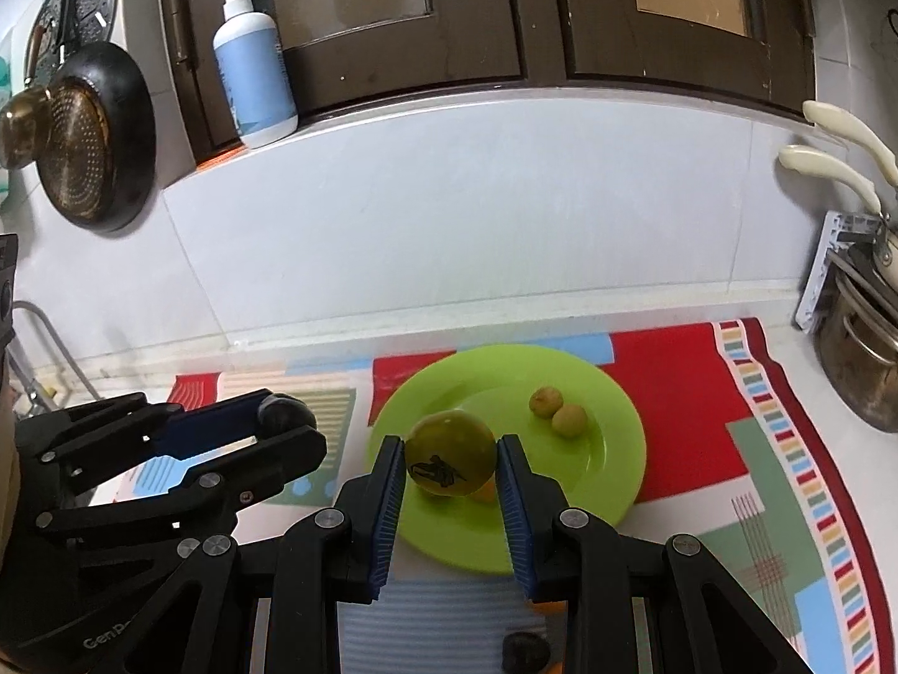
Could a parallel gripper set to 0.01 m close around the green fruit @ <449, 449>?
Nope
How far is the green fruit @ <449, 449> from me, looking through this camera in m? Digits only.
0.108
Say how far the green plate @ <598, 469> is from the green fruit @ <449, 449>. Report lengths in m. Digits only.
0.199
